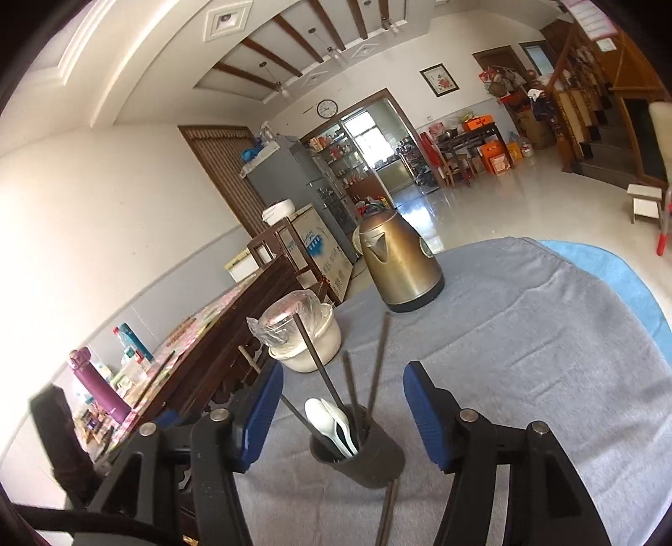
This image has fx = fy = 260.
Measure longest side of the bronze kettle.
8.8 inches
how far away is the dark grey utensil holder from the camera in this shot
9.5 inches
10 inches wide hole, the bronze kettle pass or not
Yes
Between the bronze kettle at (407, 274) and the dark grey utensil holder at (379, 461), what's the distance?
14.7 inches
